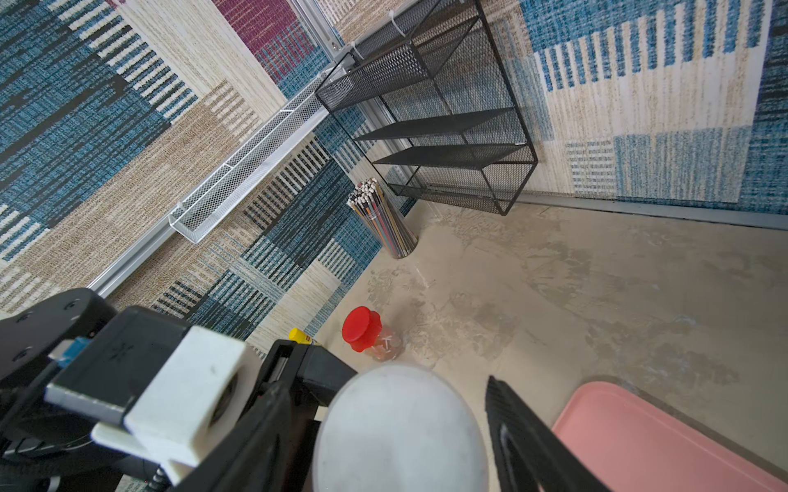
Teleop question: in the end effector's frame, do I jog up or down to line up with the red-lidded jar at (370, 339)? It's down in the gripper's frame.
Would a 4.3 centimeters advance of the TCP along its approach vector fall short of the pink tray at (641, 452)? Yes
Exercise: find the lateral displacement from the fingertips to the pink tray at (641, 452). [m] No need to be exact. It's 0.26 meters to the right.
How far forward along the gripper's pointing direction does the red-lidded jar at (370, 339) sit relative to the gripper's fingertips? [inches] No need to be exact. 12 inches along the approach axis.
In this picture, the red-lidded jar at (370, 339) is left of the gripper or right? left
